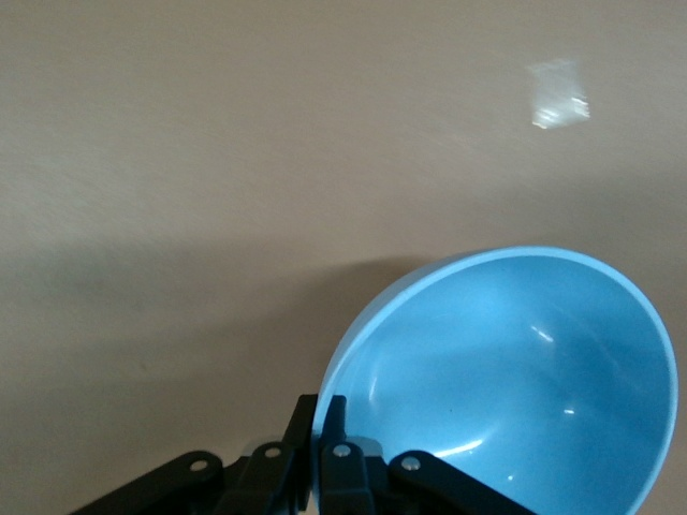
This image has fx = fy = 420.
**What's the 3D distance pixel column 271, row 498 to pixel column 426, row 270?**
about 8.0 cm

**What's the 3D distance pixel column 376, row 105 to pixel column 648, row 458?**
about 18.3 cm

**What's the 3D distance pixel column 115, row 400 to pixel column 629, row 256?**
about 28.4 cm

